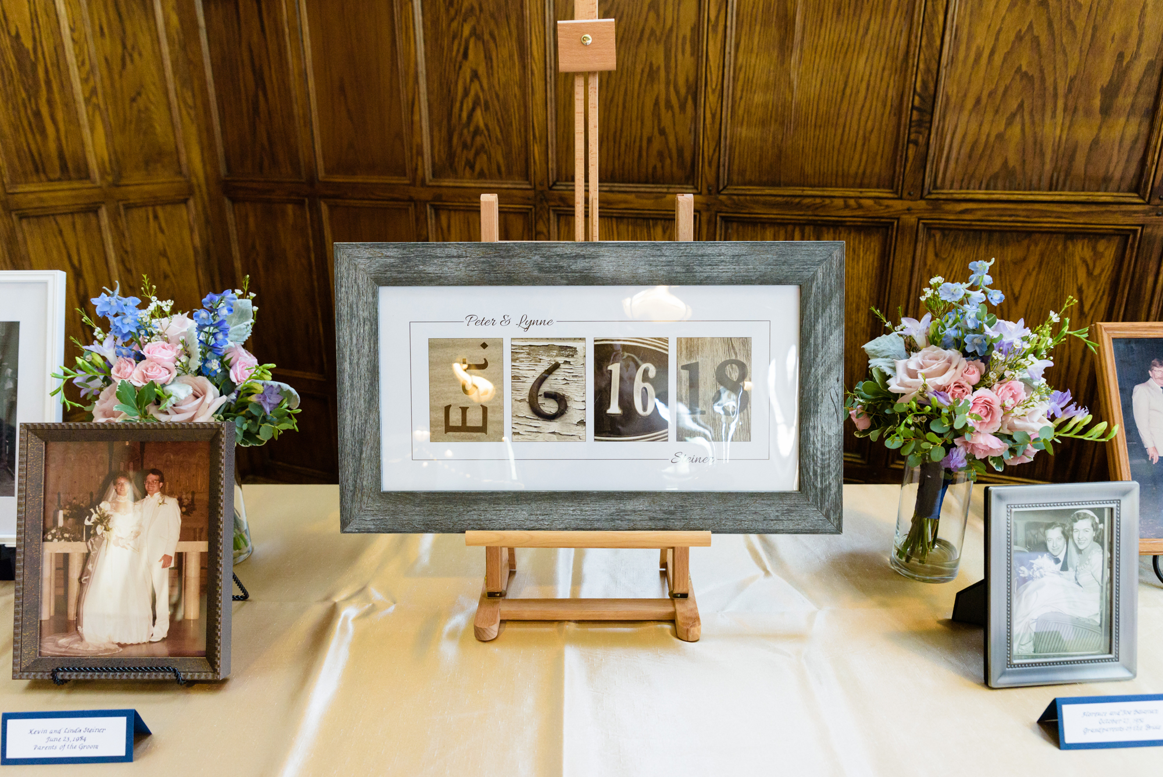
Q1. What distance separates the gray weathered wood picture frame at [593, 272] from the camera, in mm? Roughly is fine.
A1. 938

Q2. 150 millimeters: is the clear glass vase at [930, 522] wider than that?
A2. No.

Q3. Determine the physical width of the flower bouquet at [964, 399]. Answer in mm. Roughly is fine.
A3. 309

Q4. What's the depth of the clear glass vase at [930, 522] in this frame, in mm? Roughly is fine.
A4. 1098

Q5. Along whichever side is longest, how long is the framed letter art print at [589, 385], in mm? Roughly is fine.
A5. 564

